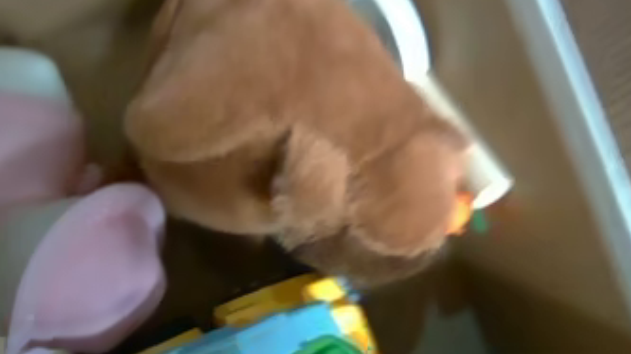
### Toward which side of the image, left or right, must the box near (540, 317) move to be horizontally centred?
left

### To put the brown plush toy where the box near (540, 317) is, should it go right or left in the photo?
right

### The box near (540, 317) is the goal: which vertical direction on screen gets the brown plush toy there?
down

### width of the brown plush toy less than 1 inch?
no

